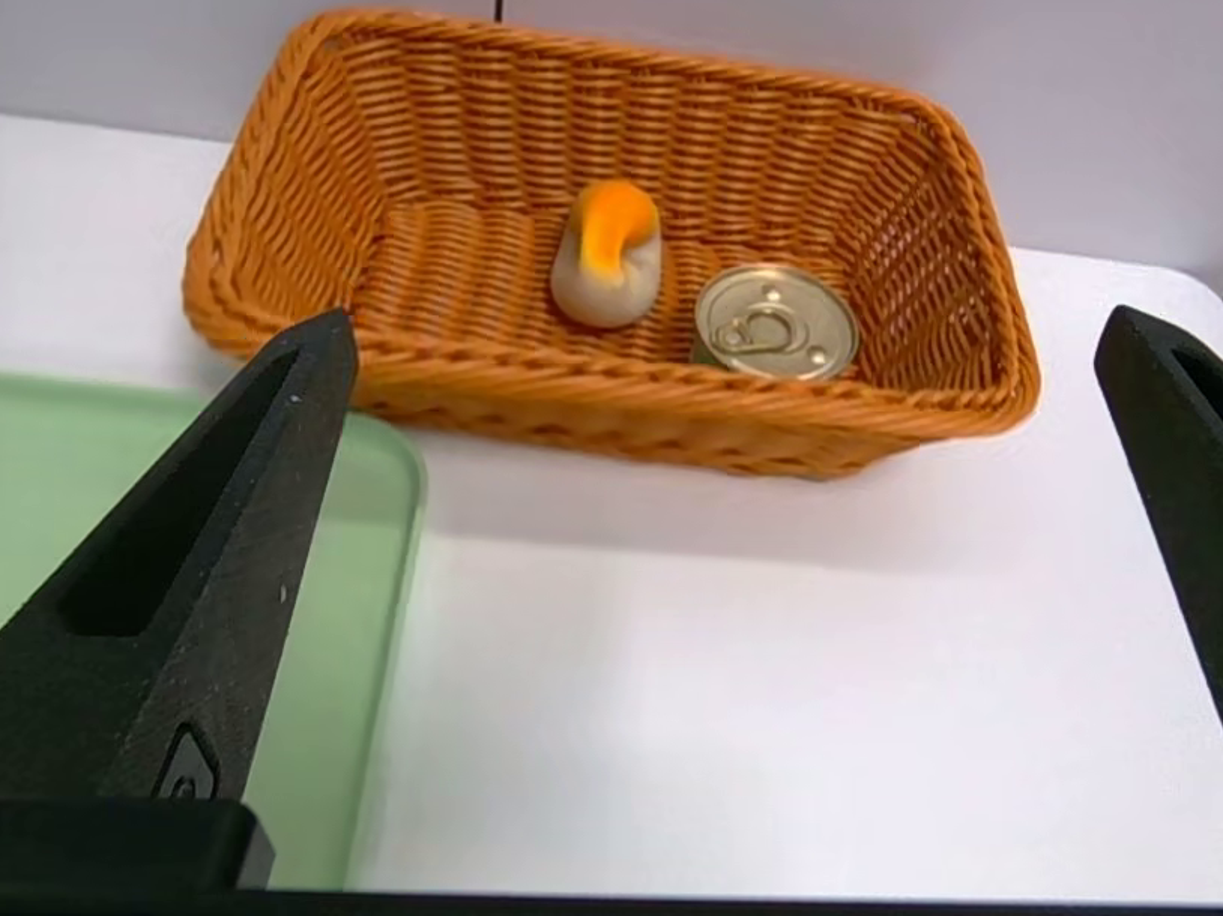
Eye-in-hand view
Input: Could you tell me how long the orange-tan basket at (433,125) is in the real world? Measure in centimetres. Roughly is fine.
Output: It's 30 cm long.
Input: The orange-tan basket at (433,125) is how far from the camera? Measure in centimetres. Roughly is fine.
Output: Maybe 45 cm.
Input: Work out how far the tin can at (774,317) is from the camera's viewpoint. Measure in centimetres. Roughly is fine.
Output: Depth: 40 cm.
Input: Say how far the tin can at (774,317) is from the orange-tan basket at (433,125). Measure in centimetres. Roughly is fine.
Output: Just about 18 cm.
